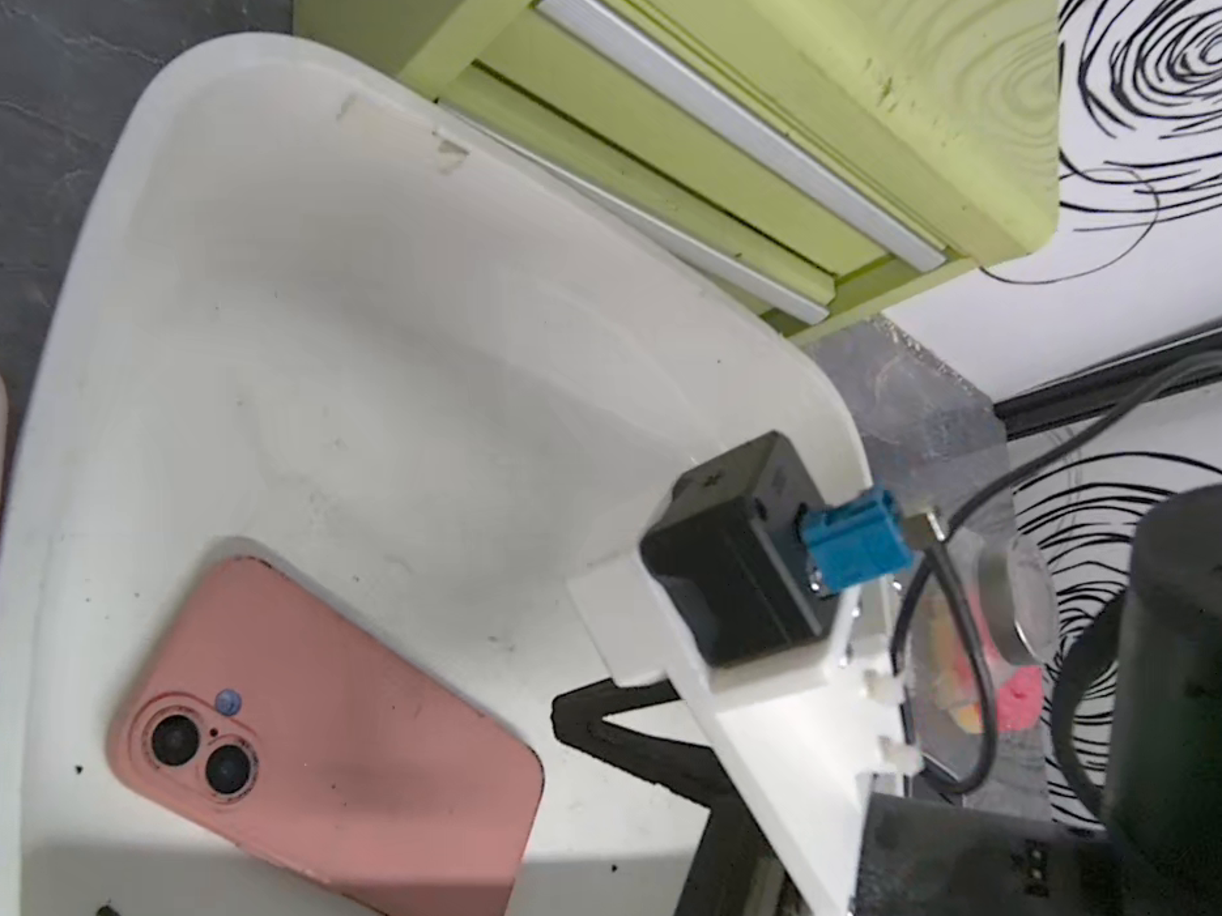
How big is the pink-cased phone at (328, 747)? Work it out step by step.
Actual span ≈ 14.7 cm
Edge pixels: (156, 652), (522, 854)
Span in the image = sqrt((522 - 156)^2 + (854 - 652)^2) = 418 px
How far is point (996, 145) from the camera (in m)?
0.34
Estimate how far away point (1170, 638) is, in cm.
14.3
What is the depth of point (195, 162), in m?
0.24
